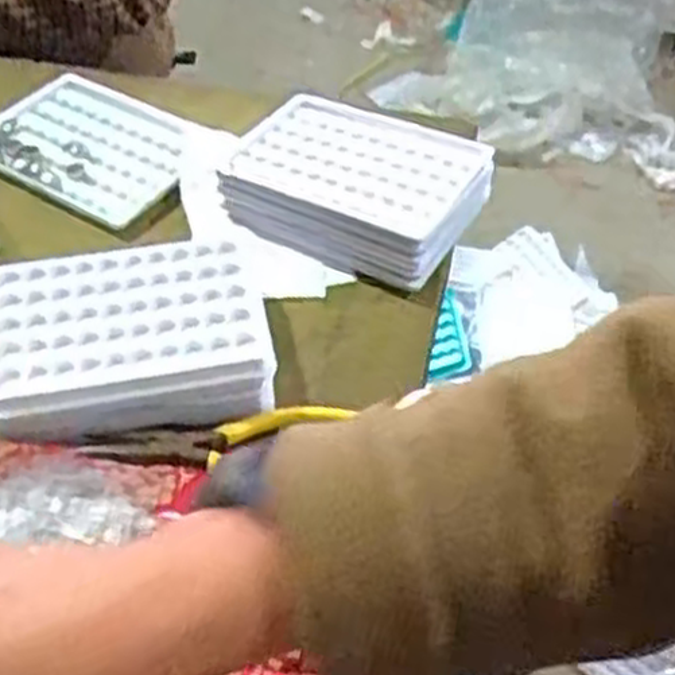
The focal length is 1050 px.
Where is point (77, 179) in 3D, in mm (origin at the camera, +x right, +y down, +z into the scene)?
(-147, -89, 600)

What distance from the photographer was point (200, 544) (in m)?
0.298

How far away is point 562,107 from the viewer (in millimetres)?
1809

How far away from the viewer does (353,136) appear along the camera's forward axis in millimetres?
589

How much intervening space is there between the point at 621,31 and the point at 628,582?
1.870 m

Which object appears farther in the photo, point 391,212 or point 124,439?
point 391,212

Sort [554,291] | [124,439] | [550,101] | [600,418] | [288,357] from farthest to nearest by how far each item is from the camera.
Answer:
[550,101], [554,291], [288,357], [124,439], [600,418]

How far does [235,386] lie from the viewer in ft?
1.551

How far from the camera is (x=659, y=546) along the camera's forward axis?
293mm

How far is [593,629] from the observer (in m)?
0.307

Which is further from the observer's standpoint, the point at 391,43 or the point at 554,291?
the point at 391,43

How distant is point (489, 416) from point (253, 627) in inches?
3.46

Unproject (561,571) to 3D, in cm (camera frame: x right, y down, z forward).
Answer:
(6.2, 6.5, 28.8)

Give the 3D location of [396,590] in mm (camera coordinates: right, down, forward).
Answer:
(16, 69, 285)

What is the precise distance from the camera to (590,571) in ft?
0.953

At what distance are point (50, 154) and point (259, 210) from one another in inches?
5.41

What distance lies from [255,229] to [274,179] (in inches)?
1.29

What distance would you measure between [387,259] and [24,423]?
196 millimetres

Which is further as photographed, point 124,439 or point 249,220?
point 249,220

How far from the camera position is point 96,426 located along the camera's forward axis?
18.37 inches

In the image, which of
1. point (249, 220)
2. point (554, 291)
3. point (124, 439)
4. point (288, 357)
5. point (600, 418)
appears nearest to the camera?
point (600, 418)

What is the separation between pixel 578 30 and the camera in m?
1.954

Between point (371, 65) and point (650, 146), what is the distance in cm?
55.5
